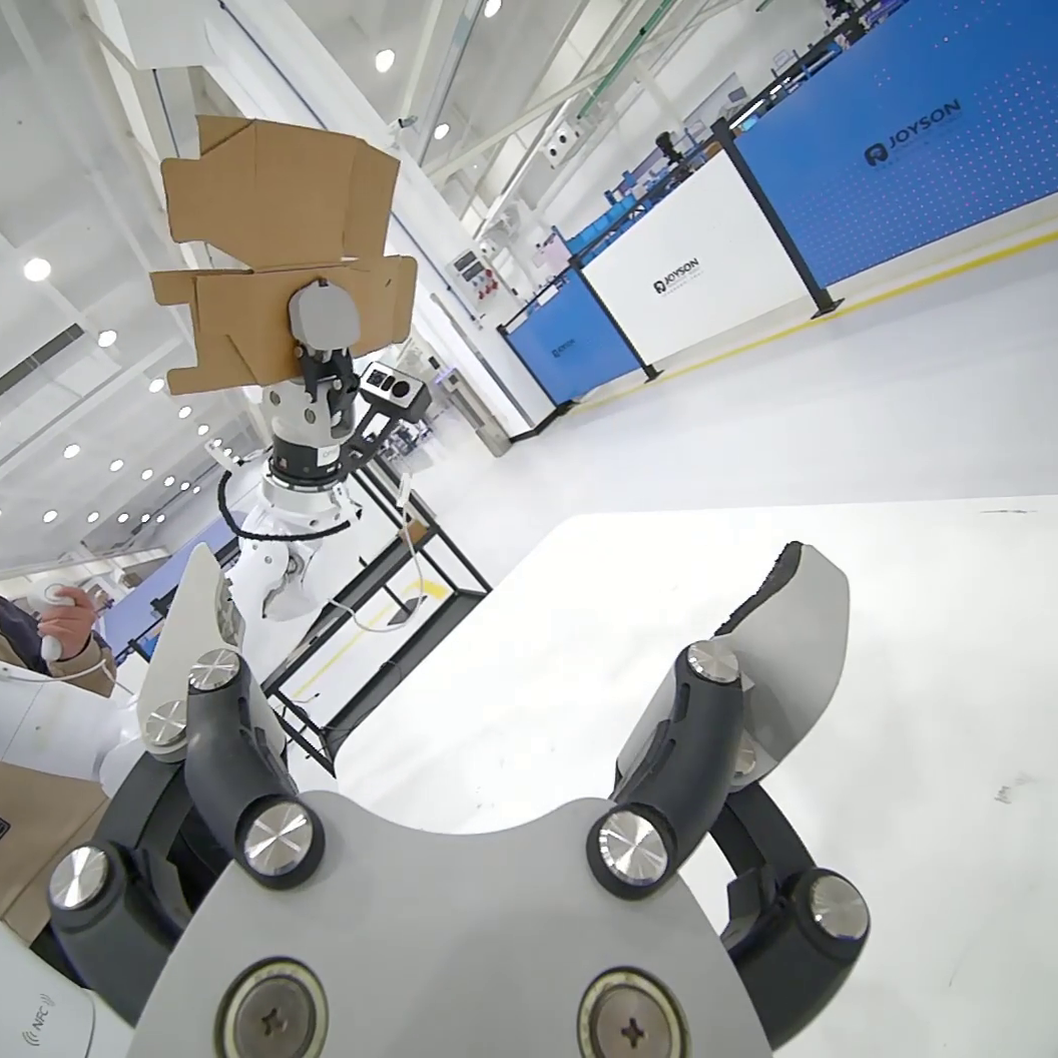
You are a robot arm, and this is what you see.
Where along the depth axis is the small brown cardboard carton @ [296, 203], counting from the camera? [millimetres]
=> 296 millimetres
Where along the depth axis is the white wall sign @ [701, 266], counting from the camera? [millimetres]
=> 2679 millimetres
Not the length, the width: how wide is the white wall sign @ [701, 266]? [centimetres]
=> 102.7 centimetres
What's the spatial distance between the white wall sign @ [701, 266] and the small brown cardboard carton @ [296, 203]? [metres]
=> 3.017 metres
